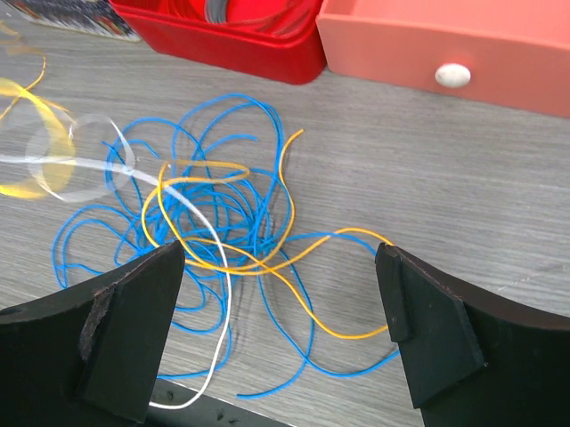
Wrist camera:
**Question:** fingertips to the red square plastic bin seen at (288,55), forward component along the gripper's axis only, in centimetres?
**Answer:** 16.7 centimetres

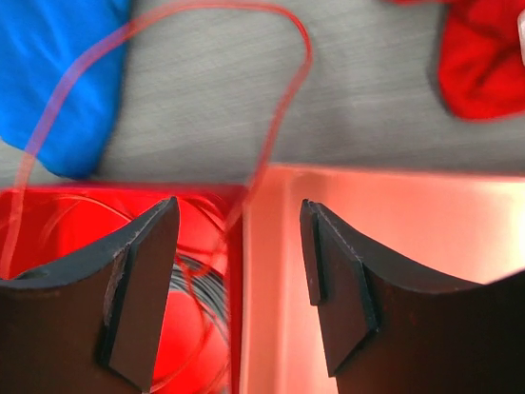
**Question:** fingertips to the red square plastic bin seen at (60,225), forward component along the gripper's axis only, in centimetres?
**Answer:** 7.3 centimetres

